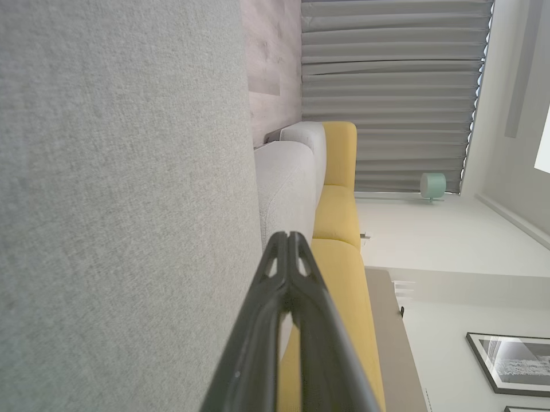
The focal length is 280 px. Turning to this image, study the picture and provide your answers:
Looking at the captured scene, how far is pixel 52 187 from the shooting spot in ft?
0.384

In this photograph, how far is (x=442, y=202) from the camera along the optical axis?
126.78 inches

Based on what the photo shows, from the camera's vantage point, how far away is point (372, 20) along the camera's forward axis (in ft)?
10.110

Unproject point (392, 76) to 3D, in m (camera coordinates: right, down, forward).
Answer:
(1.357, -1.505, 3.214)

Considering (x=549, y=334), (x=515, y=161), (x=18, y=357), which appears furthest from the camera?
(x=515, y=161)

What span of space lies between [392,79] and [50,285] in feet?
12.288

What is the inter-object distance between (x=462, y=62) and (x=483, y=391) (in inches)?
127.41

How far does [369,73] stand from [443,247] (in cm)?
218.9

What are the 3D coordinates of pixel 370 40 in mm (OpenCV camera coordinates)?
(1079, -1872, 3152)

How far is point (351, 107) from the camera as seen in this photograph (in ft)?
11.204

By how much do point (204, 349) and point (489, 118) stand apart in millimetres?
3944

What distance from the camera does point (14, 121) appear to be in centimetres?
10.4

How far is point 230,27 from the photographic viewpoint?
1.059 feet

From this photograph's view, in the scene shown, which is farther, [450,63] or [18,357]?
[450,63]

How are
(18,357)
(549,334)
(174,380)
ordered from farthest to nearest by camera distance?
(549,334) > (174,380) > (18,357)

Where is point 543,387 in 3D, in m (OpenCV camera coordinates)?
(1.358, 0.915, 1.243)

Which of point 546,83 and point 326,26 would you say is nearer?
point 546,83

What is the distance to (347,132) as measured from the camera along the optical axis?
274.7 centimetres

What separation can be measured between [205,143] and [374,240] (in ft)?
7.688

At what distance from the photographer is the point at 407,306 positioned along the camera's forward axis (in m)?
1.926

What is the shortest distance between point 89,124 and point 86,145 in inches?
0.40

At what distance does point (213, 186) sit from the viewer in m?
0.257
